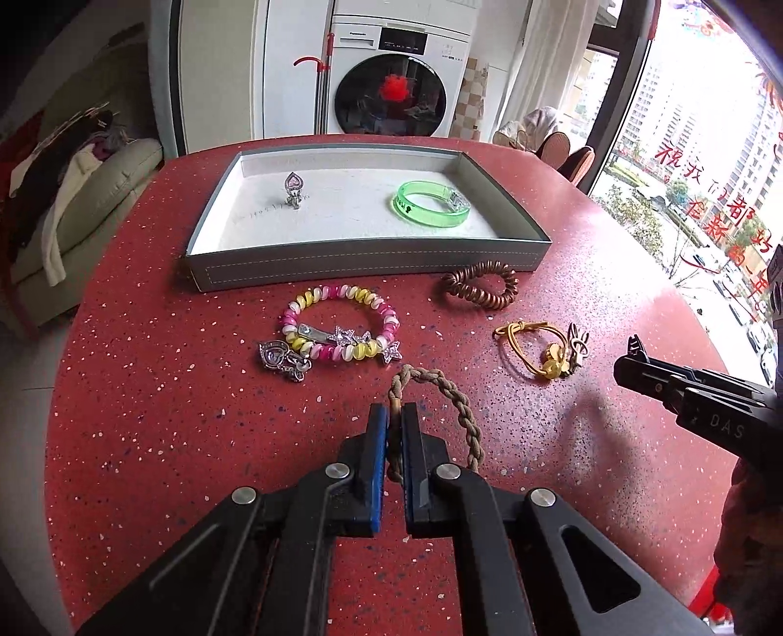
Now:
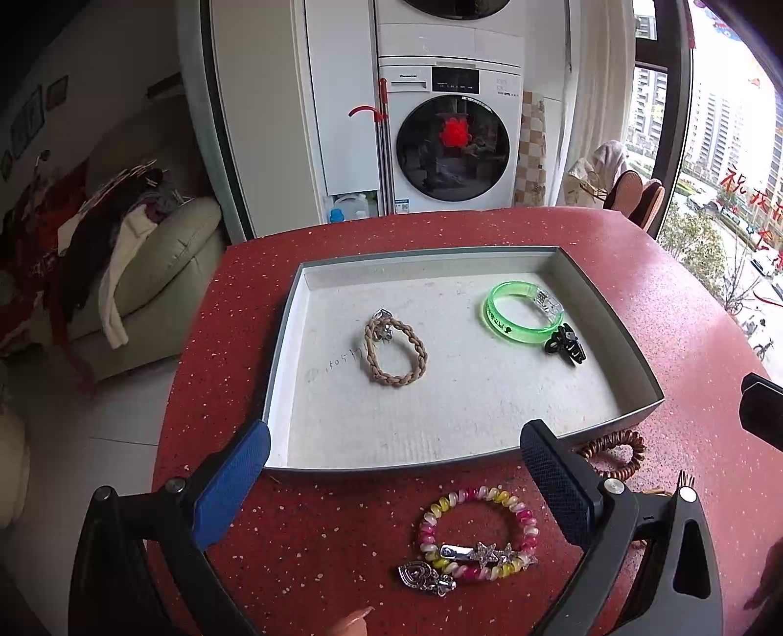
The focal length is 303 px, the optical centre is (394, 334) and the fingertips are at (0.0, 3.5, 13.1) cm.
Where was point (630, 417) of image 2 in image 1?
[504, 243]
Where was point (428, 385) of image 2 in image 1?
[332, 220]
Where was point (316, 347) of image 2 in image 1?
[244, 205]
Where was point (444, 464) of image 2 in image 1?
[315, 246]
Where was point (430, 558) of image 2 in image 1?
[289, 338]
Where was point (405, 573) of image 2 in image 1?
[265, 354]
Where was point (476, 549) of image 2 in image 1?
[335, 333]
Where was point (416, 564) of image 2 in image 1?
[276, 346]
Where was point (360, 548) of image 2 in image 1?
[231, 337]
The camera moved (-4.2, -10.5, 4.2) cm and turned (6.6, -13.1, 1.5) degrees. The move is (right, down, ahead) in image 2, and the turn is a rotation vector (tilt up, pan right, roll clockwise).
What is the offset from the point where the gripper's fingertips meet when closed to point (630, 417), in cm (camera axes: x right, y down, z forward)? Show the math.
Match in image 1: (504, 243)
Lens distortion: too large to triangulate
Depth ~ 15.9 cm
Right of the camera ~ 16.7 cm
Down from the camera ~ 5.8 cm
From the fingertips = (right, down, depth) - fingertips = (16.7, 5.8, 15.9) - (0.0, 3.5, 13.1) = (16.7, 2.3, 2.8) cm
Would the fingertips close on that exact spot? no
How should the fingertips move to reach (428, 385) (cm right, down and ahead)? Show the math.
Match in image 1: (332, 220)
Lens distortion: too large to triangulate
Depth ~ 22.6 cm
Right of the camera = (x - centre x) * depth / focal length = (428 - 394) * 22.6 / 303 = 2.5 cm
Down from the camera = (y - centre y) * depth / focal length = (385 - 334) * 22.6 / 303 = 3.8 cm
From the fingertips = (right, down, depth) - fingertips = (2.5, 3.8, 22.6) - (0.0, 3.5, 13.1) = (2.5, 0.3, 9.5) cm
Would the fingertips close on that exact spot? no
